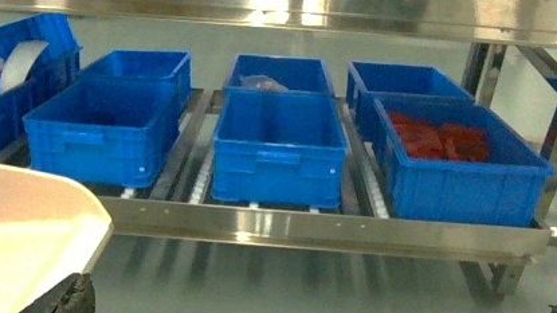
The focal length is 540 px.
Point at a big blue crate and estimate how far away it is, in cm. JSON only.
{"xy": [494, 192], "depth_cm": 129.5}
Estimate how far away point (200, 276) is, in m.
1.59
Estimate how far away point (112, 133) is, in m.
1.35
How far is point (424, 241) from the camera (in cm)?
129.7
